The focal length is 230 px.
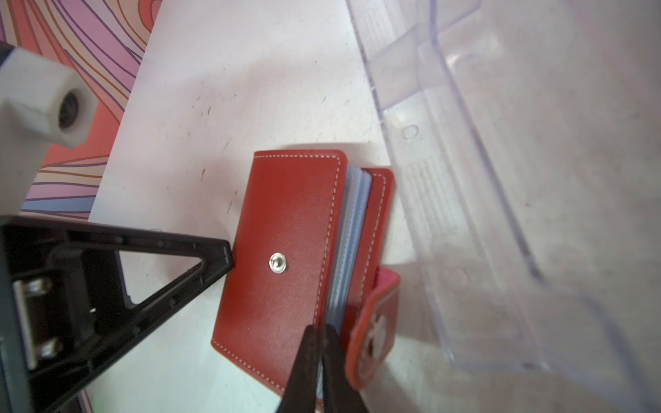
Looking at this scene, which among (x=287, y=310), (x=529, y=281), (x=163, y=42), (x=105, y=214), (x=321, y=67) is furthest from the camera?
(x=163, y=42)

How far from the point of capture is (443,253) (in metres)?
0.09

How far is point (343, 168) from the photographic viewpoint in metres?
0.10

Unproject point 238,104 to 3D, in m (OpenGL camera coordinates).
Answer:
(-0.068, 0.081, -0.198)

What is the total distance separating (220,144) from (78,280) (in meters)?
0.13

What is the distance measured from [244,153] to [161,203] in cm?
12.6

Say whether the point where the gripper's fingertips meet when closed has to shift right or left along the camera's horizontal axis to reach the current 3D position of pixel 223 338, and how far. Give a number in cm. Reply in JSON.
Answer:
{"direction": "left", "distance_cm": 4.8}

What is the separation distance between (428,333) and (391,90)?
105mm

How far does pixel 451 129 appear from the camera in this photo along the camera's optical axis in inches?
3.84

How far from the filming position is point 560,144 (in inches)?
3.03

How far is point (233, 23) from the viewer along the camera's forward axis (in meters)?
0.24

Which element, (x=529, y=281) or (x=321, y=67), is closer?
(x=529, y=281)

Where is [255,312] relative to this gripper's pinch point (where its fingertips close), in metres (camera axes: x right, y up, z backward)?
(-0.029, 0.002, -0.018)

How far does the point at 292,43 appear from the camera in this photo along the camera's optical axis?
0.569 feet

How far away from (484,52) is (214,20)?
293mm

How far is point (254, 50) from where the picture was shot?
0.663 feet

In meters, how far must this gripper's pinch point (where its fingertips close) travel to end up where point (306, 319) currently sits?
0.007

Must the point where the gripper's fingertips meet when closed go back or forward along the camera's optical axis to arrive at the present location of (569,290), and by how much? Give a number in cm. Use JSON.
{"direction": "back", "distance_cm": 2.5}

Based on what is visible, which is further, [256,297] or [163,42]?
[163,42]

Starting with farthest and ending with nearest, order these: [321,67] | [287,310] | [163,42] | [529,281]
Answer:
1. [163,42]
2. [321,67]
3. [287,310]
4. [529,281]

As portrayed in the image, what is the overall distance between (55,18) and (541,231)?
0.64 meters

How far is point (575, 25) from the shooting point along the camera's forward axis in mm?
82

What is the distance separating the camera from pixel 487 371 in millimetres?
75

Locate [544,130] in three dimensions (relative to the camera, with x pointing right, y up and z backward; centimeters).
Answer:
(7.9, 2.4, -8.0)

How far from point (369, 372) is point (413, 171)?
7.6 cm

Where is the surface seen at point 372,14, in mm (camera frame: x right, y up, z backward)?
(32, 106, -136)

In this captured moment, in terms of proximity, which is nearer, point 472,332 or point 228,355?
point 472,332
